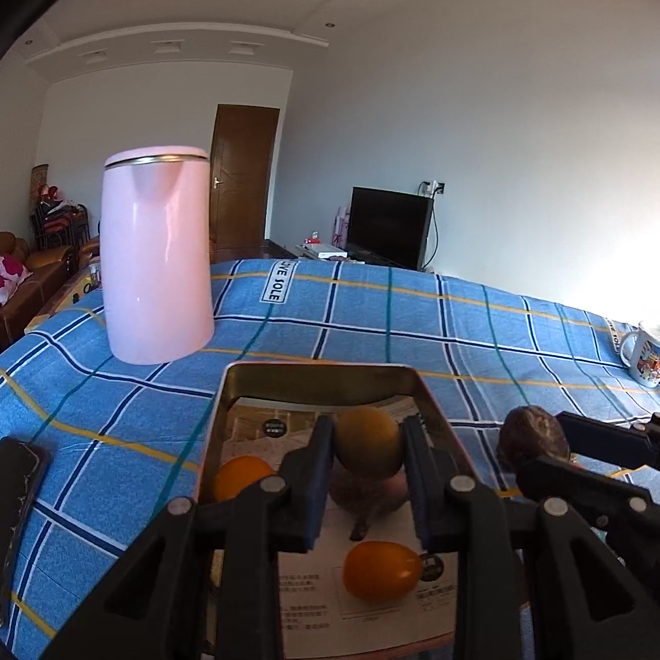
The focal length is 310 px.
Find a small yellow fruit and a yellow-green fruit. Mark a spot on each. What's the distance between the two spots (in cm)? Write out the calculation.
Small yellow fruit: pixel (380, 571), depth ~ 11.3 cm
Yellow-green fruit: pixel (366, 440), depth ~ 10.5 cm
Gap across the image ~ 6.8 cm
Depth gap = 11.3 - 10.5 = 0.8 cm
Total distance = sqrt(gap across the image**2 + depth gap**2) = sqrt(6.8**2 + 0.8**2) = 6.8 cm
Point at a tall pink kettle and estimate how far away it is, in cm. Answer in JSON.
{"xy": [154, 229], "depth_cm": 21.8}
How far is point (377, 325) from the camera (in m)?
0.40
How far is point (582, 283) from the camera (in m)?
1.06
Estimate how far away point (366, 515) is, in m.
0.15
